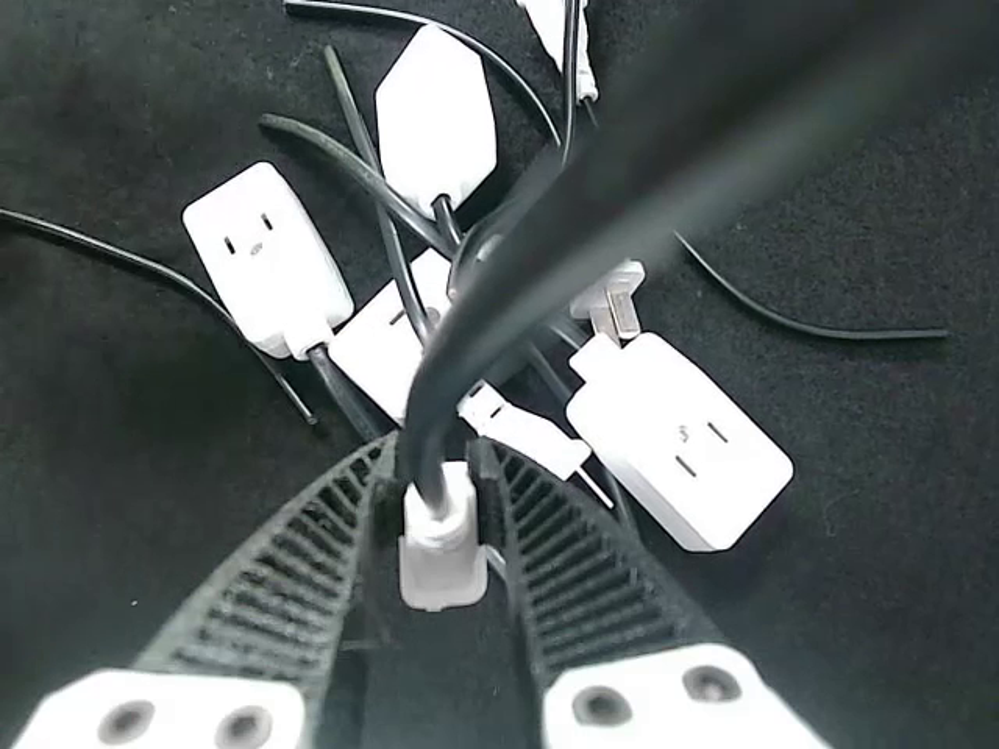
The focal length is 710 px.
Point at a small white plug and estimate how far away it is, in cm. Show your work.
Location: (440, 553)
Endpoints: (400, 536), (478, 536)
Apparent span = 478 - 400 = 78 px
Actual span ~ 1.3 cm
Distance from the camera = focal length * actual span / apparent span = 710 * 1.3 / 78 = 11.8 cm
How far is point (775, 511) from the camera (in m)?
0.179
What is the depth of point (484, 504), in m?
0.122
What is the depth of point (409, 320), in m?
0.181
